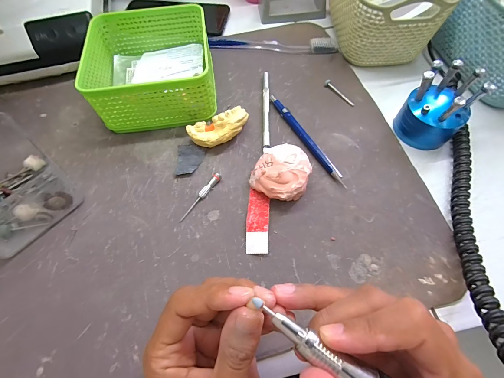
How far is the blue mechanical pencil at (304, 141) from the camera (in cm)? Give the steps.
Opposite edges: (270, 95), (346, 187)
Physical span parallel to the image plane ≈ 13.0 cm
Span in pixels = sqrt((346 - 270)^2 + (187 - 95)^2) = 119 px
Focal length ≈ 260 px
Depth = focal length * physical span / span in pixels = 260 * 13.0 / 119 = 28.4 cm
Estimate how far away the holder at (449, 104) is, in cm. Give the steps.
Opposite edges: (482, 68), (414, 148)
Physical span parallel to the image plane ≈ 10.6 cm
Span in pixels = sqrt((482 - 414)^2 + (148 - 68)^2) = 105 px
Depth = focal length * physical span / span in pixels = 260 * 10.6 / 105 = 26.2 cm
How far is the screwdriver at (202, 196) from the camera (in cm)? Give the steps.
Opposite edges: (219, 173), (179, 222)
Physical span parallel to the image plane ≈ 6.2 cm
Span in pixels = sqrt((219 - 179)^2 + (222 - 173)^2) = 63 px
Depth = focal length * physical span / span in pixels = 260 * 6.2 / 63 = 25.6 cm
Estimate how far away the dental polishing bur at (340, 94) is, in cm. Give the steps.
Opposite edges: (326, 80), (353, 106)
Physical span parallel to the image plane ≈ 4.5 cm
Span in pixels = sqrt((353 - 326)^2 + (106 - 80)^2) = 37 px
Depth = focal length * physical span / span in pixels = 260 * 4.5 / 37 = 31.6 cm
